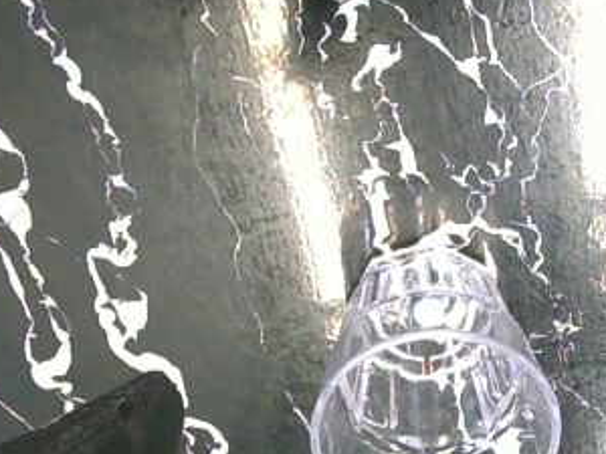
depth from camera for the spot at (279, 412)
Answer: I'd estimate 36.4 cm.
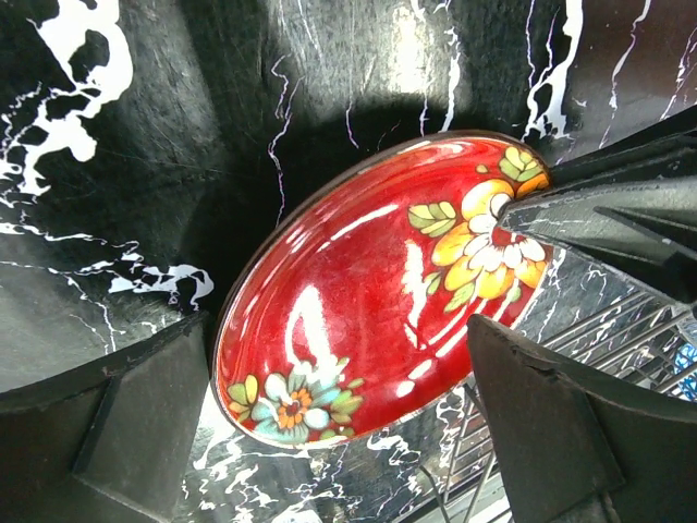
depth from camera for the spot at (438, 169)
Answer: I'd estimate 14.4 cm.
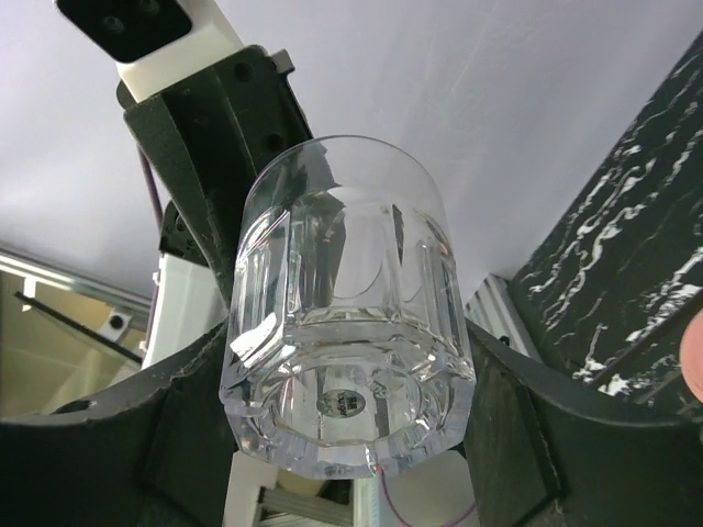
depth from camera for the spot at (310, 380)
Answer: I'd estimate 10.2 cm.
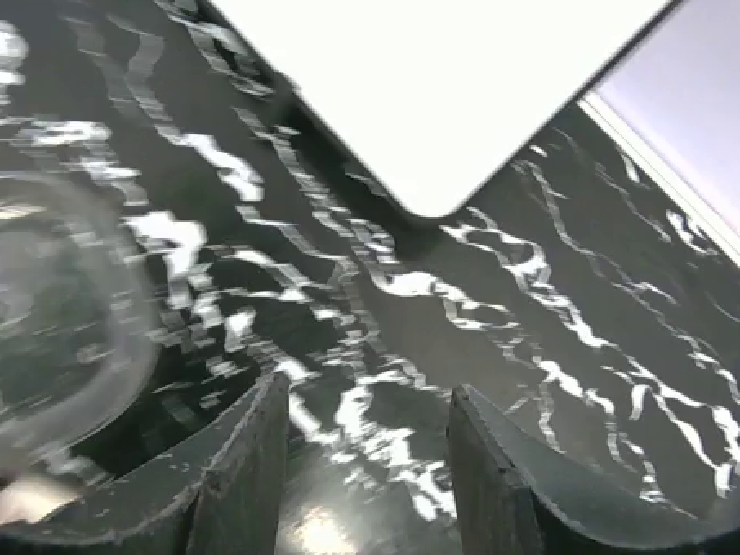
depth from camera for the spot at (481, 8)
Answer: I'd estimate 31.5 cm.
